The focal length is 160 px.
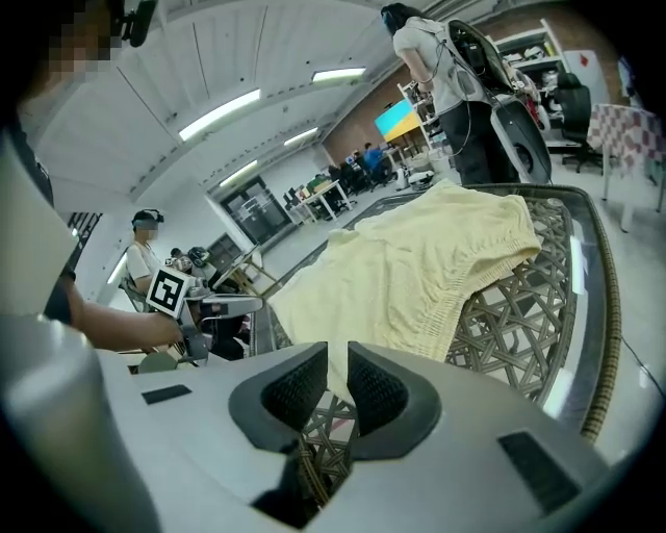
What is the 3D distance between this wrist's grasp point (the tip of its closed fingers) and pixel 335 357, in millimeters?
67

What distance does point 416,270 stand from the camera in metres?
0.19

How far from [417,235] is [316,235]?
328.9 cm

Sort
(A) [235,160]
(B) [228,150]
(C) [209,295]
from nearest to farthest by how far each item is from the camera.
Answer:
(C) [209,295] < (B) [228,150] < (A) [235,160]

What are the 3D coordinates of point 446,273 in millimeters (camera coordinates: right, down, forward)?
(129, 8, 157)

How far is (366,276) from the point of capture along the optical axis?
0.24m

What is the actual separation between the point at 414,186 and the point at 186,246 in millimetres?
4799

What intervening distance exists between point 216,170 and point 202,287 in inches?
192.81

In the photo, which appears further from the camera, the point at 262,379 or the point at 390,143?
the point at 390,143

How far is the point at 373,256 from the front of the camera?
0.915ft

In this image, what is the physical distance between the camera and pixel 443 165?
234.1cm

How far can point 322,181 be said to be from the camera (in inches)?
123.41

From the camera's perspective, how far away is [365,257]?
290mm

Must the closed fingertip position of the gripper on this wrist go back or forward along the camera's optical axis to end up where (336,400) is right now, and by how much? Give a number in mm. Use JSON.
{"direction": "forward", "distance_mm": 39}

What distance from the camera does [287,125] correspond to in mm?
3464

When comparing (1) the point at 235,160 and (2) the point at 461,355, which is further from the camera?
(1) the point at 235,160

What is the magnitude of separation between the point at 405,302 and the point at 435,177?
313.5 centimetres

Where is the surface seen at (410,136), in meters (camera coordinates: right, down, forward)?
(1.896, -3.181, 3.025)

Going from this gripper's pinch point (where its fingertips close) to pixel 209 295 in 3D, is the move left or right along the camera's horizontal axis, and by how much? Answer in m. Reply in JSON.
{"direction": "left", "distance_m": 0.220}

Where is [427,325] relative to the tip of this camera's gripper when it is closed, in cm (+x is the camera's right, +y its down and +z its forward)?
(9.8, 0.5, 2.9)

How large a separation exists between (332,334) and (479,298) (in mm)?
180

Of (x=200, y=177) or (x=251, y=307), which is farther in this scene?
(x=200, y=177)

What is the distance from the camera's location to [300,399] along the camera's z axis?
0.242 feet

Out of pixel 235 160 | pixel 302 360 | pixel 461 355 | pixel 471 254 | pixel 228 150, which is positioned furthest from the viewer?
pixel 235 160

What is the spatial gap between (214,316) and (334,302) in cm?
19.9

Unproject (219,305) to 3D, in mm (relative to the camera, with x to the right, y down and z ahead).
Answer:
(-185, 64, 220)

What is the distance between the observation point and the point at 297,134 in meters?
3.93
